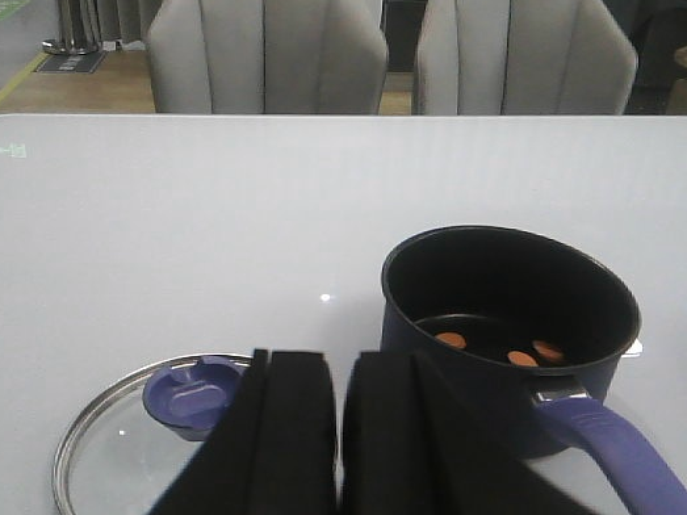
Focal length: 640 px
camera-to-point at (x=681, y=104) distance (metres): 1.8
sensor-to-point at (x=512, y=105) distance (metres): 1.4
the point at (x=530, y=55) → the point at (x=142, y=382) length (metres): 1.2
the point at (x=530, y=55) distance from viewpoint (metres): 1.4
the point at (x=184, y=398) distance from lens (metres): 0.4
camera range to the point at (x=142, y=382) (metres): 0.5
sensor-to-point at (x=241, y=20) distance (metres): 1.3
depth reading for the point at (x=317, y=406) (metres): 0.1
